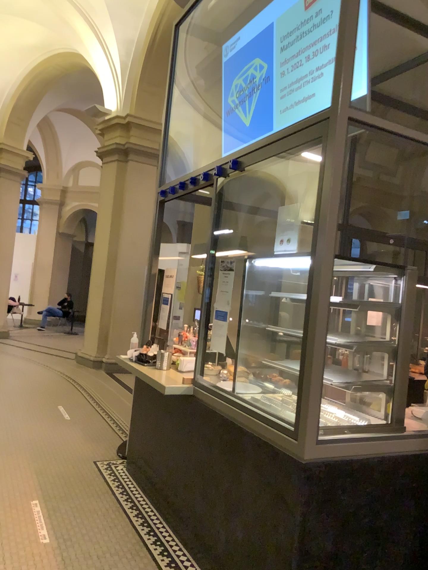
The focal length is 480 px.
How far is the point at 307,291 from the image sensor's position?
2.17m

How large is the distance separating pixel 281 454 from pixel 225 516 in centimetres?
69

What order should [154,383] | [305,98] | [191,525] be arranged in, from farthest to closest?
[154,383]
[305,98]
[191,525]

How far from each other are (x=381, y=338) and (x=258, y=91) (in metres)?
2.12

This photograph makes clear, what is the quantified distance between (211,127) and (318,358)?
285 cm

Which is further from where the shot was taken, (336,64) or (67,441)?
(67,441)

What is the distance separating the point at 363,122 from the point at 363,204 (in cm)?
86

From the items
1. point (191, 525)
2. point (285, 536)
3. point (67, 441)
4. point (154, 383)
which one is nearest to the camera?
point (285, 536)

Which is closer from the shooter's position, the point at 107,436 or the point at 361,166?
the point at 361,166

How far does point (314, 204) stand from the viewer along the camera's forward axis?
2.29 m

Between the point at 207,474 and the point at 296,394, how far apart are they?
1.00 m

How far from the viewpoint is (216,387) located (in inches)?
125

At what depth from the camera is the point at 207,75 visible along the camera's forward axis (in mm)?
4375

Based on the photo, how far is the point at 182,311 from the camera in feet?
13.7

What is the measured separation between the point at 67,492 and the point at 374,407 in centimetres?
238

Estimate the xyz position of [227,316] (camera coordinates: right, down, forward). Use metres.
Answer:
(0.09, 0.24, 3.01)

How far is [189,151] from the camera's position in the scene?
4379 millimetres

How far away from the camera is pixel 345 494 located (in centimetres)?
221

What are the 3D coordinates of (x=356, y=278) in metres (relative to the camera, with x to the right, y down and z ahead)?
(0.89, 0.00, 2.97)

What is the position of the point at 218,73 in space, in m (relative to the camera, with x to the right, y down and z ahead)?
(0.05, -1.87, 4.33)

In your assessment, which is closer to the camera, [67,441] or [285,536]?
[285,536]

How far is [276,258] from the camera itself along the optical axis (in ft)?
8.73

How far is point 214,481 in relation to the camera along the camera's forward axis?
2.77 metres
